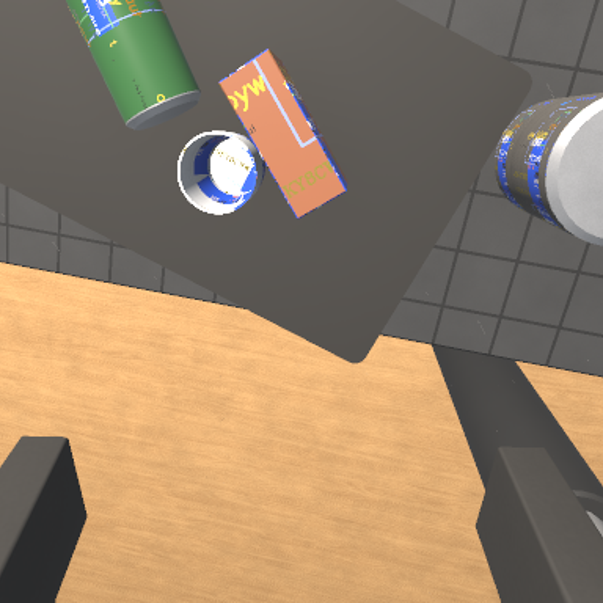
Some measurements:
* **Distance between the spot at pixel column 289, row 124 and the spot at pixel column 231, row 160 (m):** 0.081
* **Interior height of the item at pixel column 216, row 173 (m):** 0.061
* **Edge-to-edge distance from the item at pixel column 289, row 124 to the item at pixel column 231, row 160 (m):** 0.004
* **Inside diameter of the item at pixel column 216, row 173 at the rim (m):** 0.045
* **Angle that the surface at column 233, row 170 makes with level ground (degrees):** 0
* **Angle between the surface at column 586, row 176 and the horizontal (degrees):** 0
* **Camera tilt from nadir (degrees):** 18
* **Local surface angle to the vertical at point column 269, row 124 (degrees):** 90
